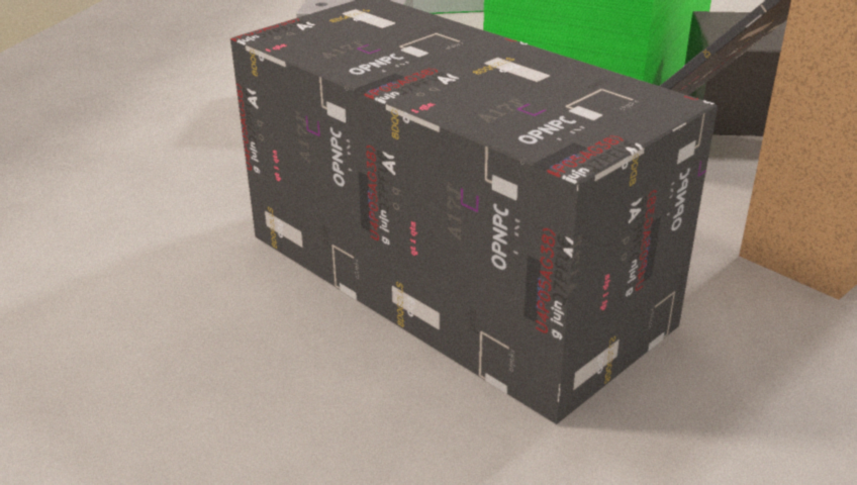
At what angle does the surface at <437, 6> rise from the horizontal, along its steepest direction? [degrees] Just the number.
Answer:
88
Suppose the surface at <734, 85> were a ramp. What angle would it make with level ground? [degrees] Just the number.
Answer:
90
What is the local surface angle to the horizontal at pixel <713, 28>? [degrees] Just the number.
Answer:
0
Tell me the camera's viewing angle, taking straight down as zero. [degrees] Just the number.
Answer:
58
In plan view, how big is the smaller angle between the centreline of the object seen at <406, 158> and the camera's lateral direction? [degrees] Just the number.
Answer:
45
